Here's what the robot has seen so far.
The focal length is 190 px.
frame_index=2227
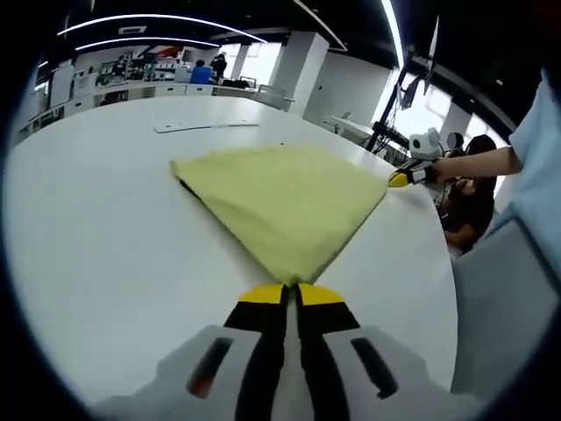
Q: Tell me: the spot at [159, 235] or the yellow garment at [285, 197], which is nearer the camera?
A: the spot at [159, 235]
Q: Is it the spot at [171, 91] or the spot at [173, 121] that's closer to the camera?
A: Closer: the spot at [173, 121]
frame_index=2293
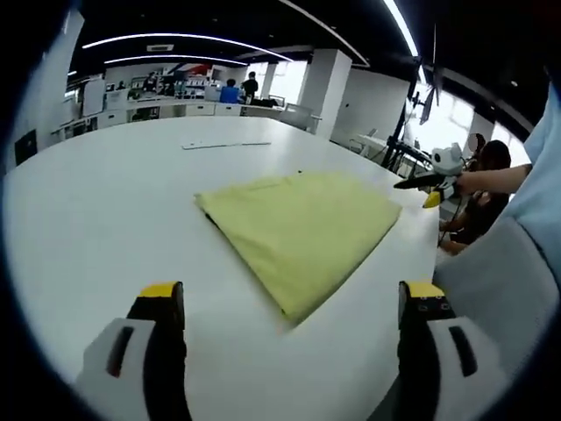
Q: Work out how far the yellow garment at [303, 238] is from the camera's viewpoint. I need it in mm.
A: About 228 millimeters from the camera.
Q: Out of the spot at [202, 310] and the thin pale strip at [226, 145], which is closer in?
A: The nearer one is the spot at [202, 310].
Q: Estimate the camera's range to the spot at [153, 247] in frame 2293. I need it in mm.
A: Looks like 155 millimeters.
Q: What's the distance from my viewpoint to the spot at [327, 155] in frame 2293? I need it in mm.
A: Approximately 626 millimeters.
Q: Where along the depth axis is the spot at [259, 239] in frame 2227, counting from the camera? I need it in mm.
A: Around 150 millimeters.
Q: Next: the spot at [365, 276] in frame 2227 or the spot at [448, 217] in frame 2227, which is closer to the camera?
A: Closer: the spot at [365, 276] in frame 2227
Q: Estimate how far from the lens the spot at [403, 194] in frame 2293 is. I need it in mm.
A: Looks like 504 millimeters.
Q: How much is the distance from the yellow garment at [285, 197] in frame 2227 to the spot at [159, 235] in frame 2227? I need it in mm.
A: They're about 136 millimeters apart.
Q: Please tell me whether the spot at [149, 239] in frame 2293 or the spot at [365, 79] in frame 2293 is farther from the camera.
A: The spot at [365, 79] in frame 2293 is further.
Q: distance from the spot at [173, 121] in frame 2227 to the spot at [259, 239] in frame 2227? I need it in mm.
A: That's roughly 386 millimeters.
